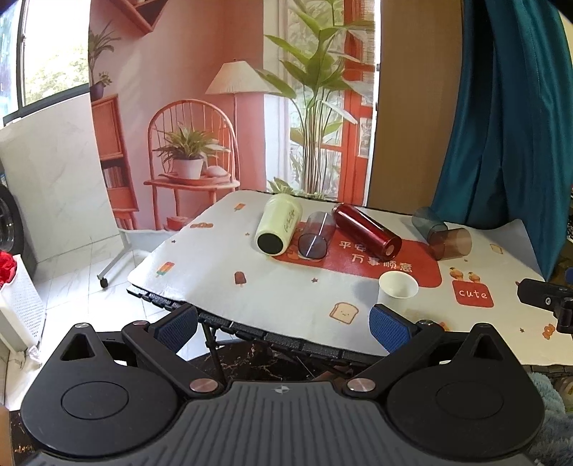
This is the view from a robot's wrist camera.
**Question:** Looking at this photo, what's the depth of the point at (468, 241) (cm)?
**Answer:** 50 cm

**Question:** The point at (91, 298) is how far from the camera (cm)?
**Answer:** 106 cm

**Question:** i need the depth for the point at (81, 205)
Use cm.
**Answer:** 134 cm

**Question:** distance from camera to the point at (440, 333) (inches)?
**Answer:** 3 in

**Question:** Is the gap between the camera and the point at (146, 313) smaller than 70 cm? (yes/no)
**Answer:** no

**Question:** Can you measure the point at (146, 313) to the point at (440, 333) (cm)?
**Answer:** 118 cm

